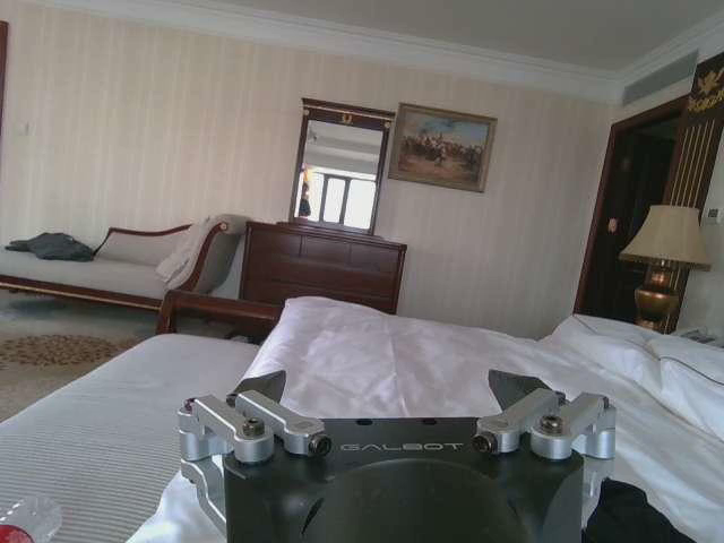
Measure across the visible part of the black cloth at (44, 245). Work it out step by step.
Actual size ~ 56.8 cm
Edge pixels: (9, 244), (89, 248)
Size in pixels = sqrt((89 - 9)**2 + (248 - 244)**2) = 80 px
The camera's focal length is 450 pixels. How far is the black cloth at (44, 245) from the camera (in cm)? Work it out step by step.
Depth = focal length * actual size / size in pixels = 450 * 56.8 / 80 = 319.5 cm
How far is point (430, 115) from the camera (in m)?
3.539
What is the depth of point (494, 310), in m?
3.737
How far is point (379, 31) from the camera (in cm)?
341.2
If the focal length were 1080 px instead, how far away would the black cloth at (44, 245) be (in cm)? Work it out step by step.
Depth = focal length * actual size / size in pixels = 1080 * 56.8 / 80 = 766.8 cm
